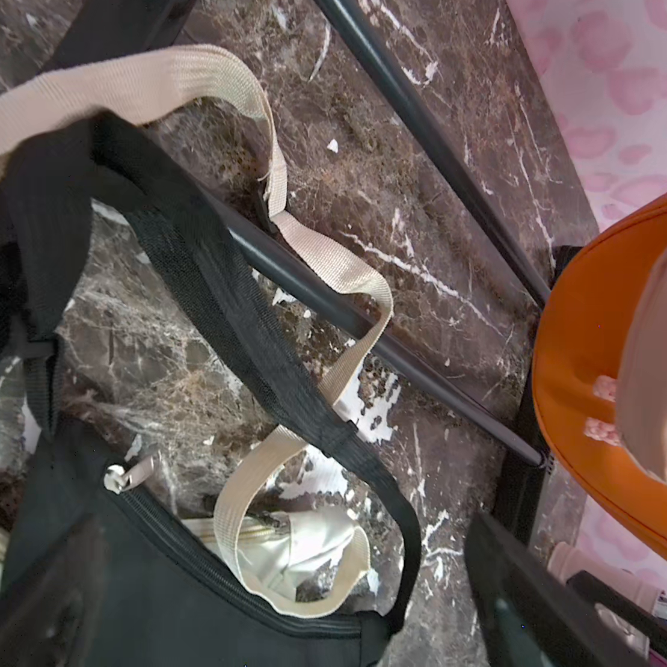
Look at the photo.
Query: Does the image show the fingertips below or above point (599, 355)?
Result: below
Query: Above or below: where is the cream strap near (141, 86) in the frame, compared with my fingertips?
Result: above
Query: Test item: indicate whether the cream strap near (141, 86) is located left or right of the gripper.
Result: left
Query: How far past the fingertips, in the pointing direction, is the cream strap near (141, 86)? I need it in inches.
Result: 5.2 inches
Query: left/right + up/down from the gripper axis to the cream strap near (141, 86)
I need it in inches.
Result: left by 2.4 inches, up by 3.5 inches
